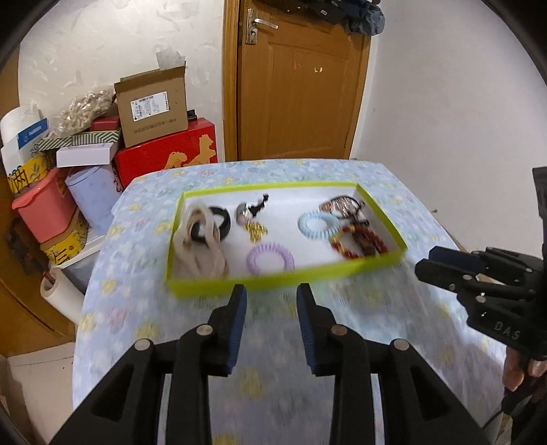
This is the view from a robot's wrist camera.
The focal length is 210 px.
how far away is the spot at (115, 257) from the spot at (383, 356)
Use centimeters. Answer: 30.7 centimeters
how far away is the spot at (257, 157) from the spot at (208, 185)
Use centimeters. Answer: 76.2 centimeters
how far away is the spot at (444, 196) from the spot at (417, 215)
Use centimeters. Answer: 97.2 centimeters
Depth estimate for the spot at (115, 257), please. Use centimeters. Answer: 23.1 centimeters
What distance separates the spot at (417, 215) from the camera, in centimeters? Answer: 33.1 centimeters
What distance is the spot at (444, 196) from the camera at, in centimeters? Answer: 91.6 centimeters
